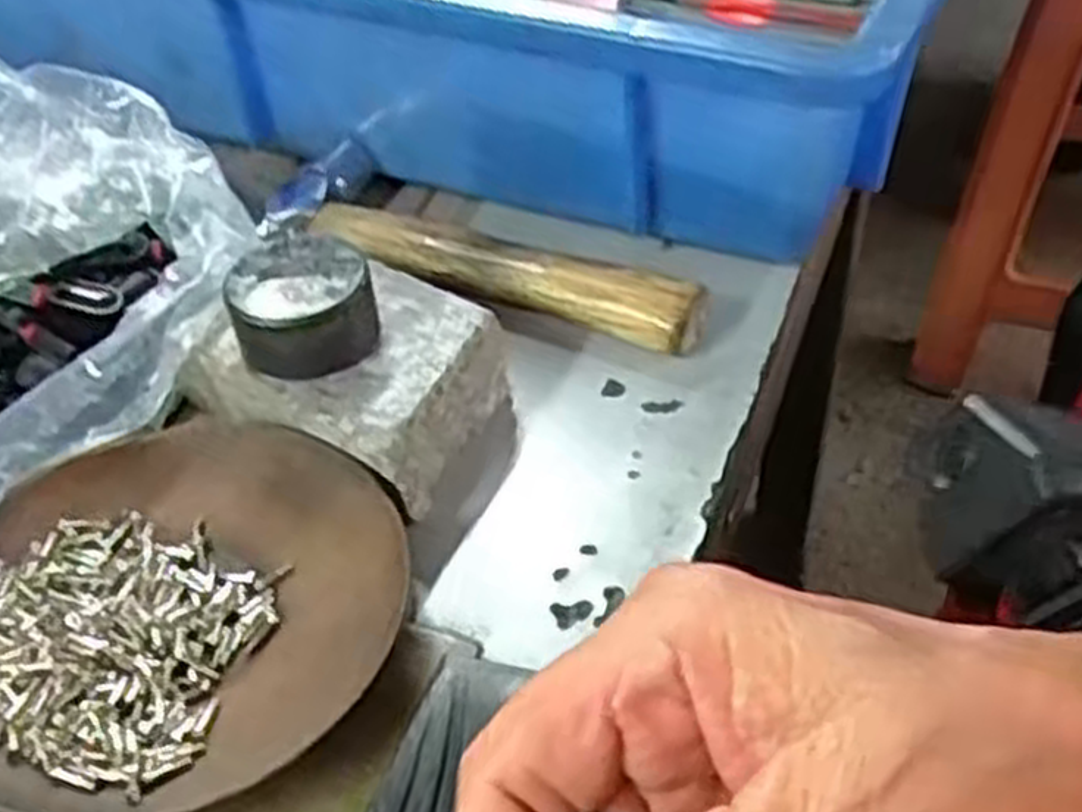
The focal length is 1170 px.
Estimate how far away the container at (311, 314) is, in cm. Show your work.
Edges: (225, 305), (377, 305)
Actual span: about 4.0 cm
Span in the image = 377 - 225 = 152 px
Distance from the camera = focal length * actual span / span in the image = 1170 * 4.0 / 152 = 30.8 cm
